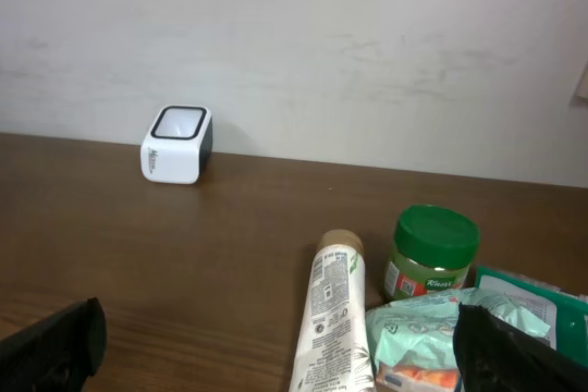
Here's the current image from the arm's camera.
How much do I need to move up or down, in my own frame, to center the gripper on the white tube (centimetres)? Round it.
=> 13 centimetres down.
